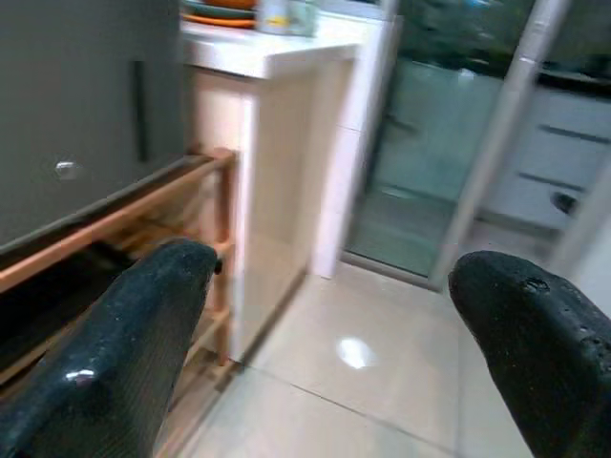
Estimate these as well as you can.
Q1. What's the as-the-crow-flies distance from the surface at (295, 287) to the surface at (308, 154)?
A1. 487 mm.

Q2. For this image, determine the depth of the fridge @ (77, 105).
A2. 369 mm.

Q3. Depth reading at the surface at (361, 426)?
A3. 884 mm.

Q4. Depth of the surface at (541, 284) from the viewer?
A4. 73 mm.

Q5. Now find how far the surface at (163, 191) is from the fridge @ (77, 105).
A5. 156 mm.

